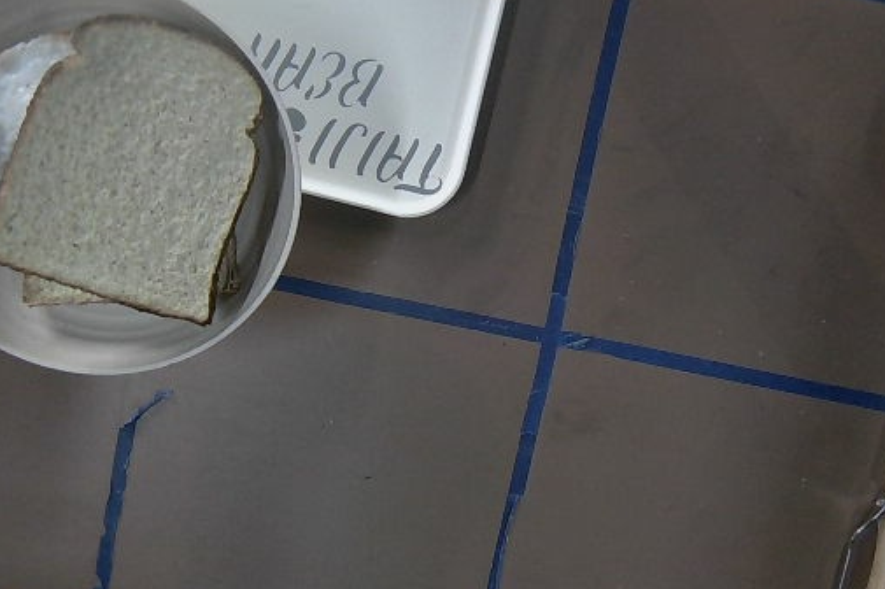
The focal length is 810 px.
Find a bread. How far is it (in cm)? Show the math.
Location: (132, 160)
Edges: (92, 291), (173, 30)
Size in pixels = √((173 - 92)² + (291 - 30)²) = 273 px
True size ≈ 12.7 cm
Depth = focal length · true size / size in pixels = 810 · 12.7 / 273 = 37.7 cm
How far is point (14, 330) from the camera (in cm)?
40.5
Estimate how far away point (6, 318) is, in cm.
40.5
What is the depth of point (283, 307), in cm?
49.4
